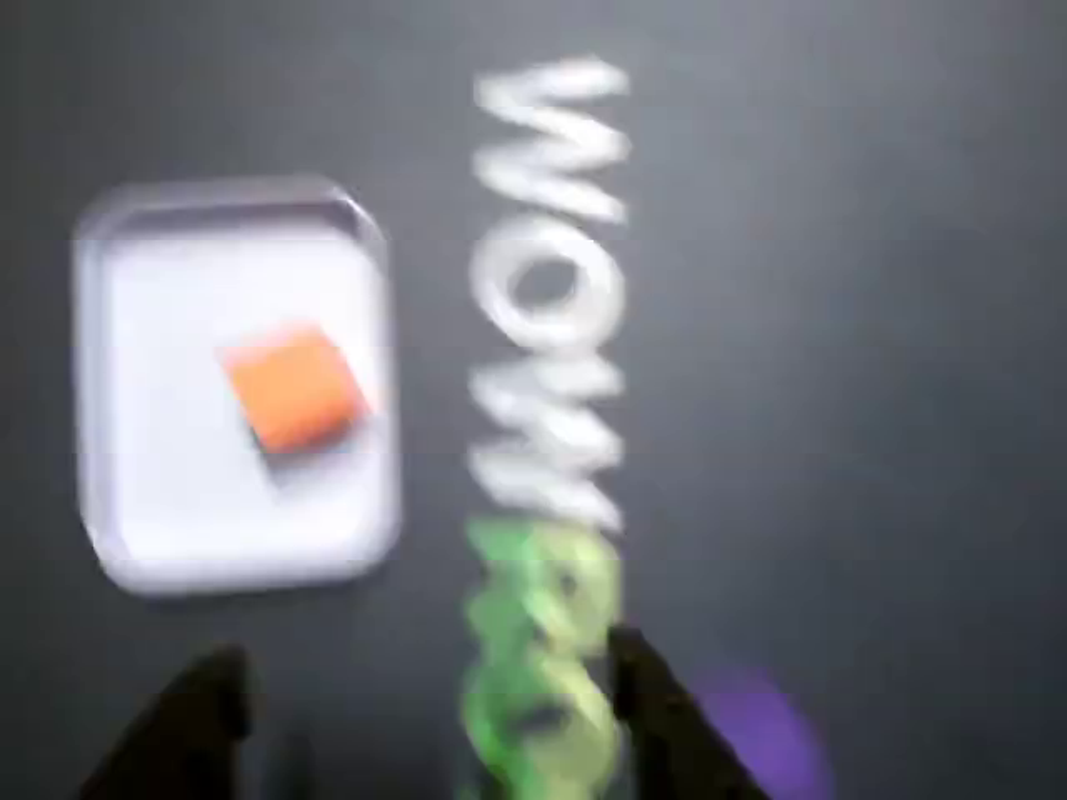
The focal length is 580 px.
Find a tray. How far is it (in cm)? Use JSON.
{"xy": [160, 484], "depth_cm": 21.8}
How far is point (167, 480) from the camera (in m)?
0.218
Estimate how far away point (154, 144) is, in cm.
22.3
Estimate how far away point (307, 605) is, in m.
0.216
